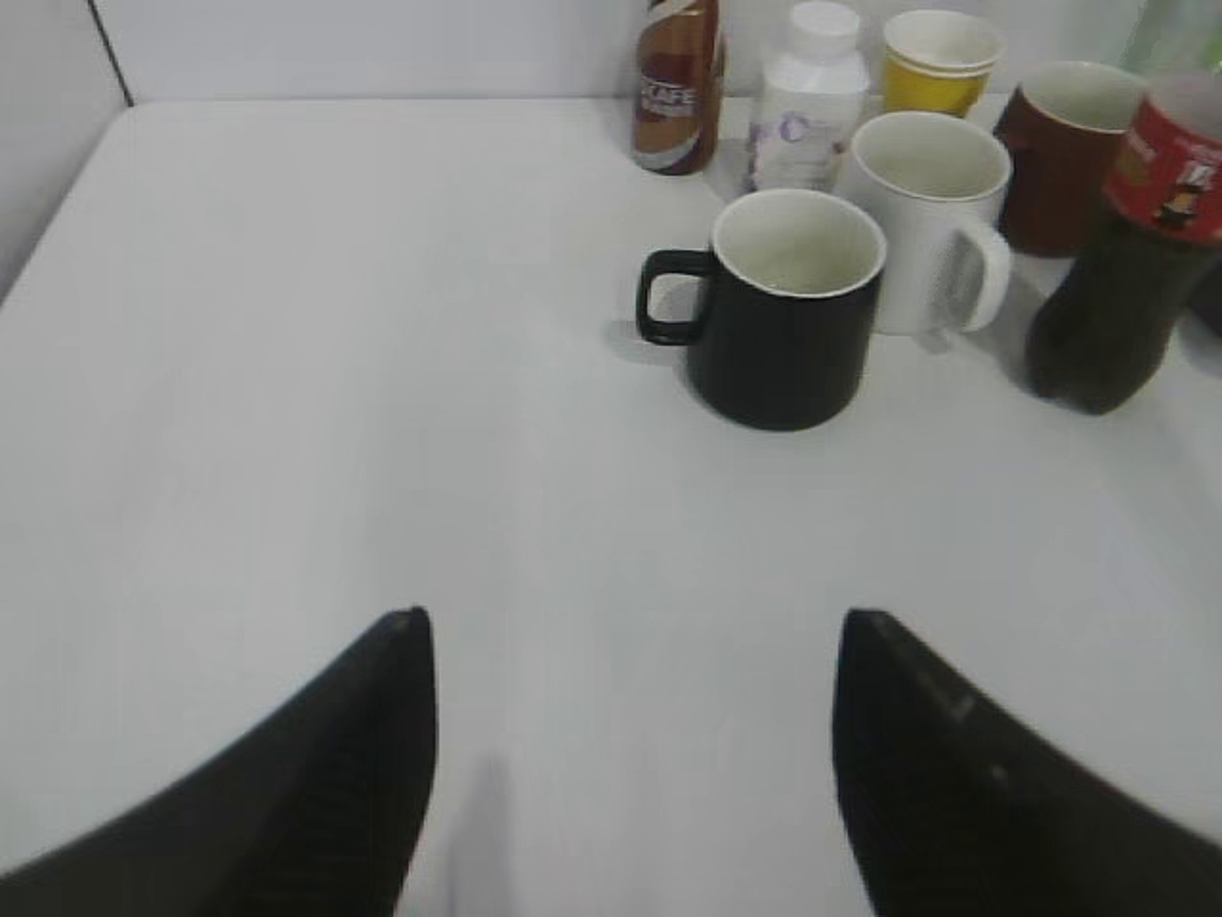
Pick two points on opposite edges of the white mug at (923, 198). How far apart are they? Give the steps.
Physical span ~ 11.5 cm
Endpoints: (923, 113), (923, 331)
Span in pixels = 331 - 113 = 218 px
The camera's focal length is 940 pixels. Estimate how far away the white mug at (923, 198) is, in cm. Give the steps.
Distance = focal length * physical span / span in pixels = 940 * 11.5 / 218 = 49.6 cm
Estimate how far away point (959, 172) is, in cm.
50.4
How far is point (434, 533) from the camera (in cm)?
41.4
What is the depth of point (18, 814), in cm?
32.9
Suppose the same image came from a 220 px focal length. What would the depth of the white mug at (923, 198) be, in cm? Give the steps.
Distance = focal length * physical span / span in pixels = 220 * 11.5 / 218 = 11.6 cm
